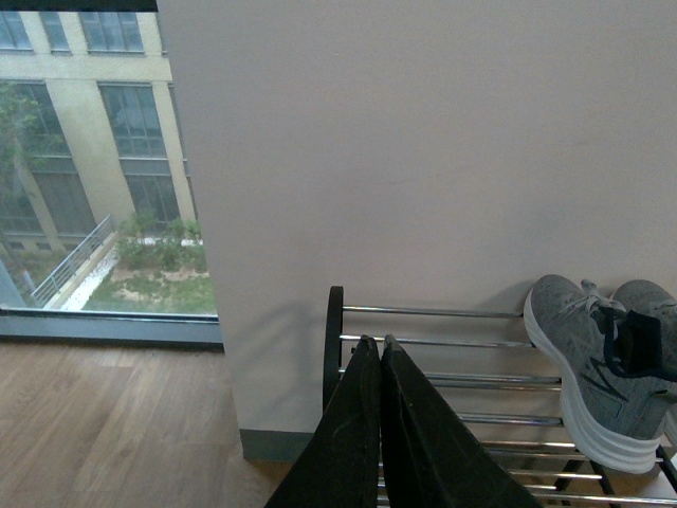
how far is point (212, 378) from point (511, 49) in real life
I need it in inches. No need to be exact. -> 41 in
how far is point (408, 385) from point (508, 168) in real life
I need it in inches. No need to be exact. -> 20 in
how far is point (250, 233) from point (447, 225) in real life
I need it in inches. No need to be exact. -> 11 in
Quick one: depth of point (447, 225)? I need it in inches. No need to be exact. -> 22 in
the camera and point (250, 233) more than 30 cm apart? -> yes
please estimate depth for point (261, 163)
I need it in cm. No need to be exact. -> 53 cm
